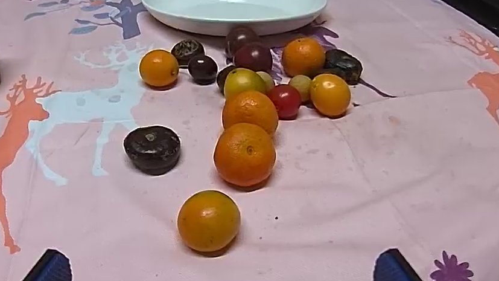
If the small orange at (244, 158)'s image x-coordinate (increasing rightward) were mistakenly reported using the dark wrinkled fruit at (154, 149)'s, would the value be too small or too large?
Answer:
too small
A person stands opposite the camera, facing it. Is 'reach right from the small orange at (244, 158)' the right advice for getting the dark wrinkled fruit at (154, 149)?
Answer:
yes
